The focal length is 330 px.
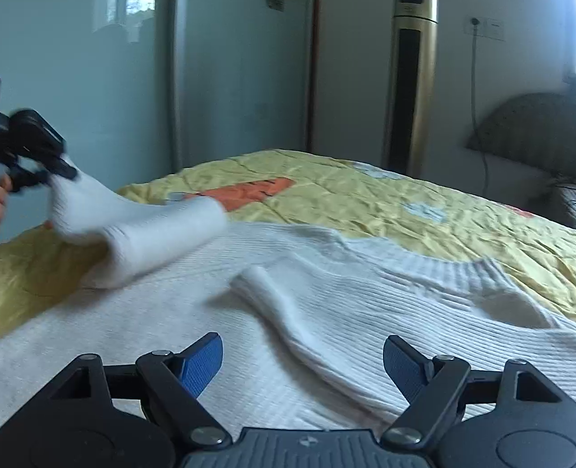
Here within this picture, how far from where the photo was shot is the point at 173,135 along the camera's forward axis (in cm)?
93.6

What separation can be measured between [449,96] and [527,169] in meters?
0.434

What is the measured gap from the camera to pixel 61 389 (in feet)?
0.214

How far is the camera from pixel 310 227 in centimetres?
36.7

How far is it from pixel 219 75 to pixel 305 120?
24.75 inches

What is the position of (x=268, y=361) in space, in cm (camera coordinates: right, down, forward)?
(-1.3, 7.9, 19.8)

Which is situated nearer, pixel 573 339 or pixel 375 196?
pixel 573 339

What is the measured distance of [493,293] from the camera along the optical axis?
258 millimetres

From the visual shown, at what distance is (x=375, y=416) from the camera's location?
0.545ft

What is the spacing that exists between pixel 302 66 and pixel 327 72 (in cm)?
11.9

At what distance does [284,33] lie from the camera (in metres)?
1.223

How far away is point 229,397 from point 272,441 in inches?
5.22

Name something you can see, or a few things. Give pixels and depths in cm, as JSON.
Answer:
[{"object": "cream ribbed knit sweater", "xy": [320, 319], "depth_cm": 22.7}, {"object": "yellow bedspread", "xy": [468, 224], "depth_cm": 45.1}, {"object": "gold tower fan", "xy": [410, 75], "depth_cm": 84.2}]

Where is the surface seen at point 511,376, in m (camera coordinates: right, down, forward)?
(0.060, 0.037, 0.069)

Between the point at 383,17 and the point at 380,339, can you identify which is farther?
the point at 383,17

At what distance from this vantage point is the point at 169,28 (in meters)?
0.787

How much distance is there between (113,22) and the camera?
64.7 centimetres

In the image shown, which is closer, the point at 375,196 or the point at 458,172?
the point at 375,196
